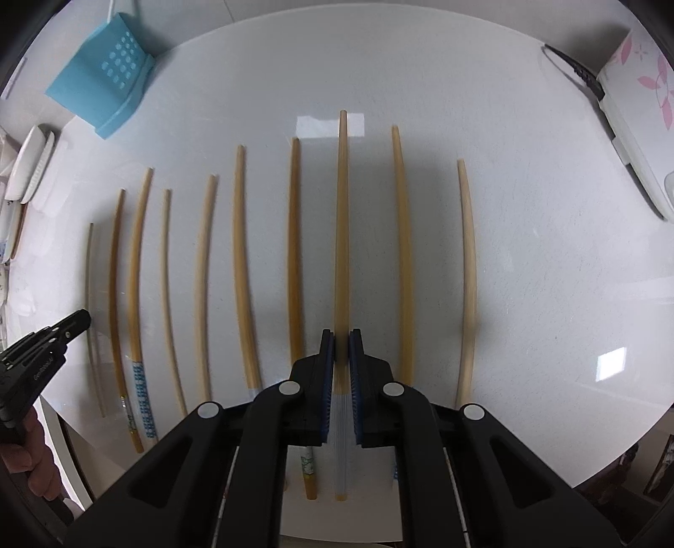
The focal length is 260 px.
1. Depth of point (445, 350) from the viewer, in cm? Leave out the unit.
13.2
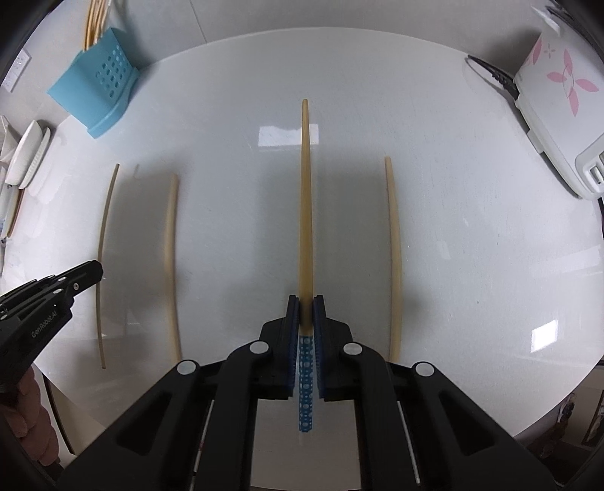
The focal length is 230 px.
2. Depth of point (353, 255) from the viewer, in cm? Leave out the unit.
15.3
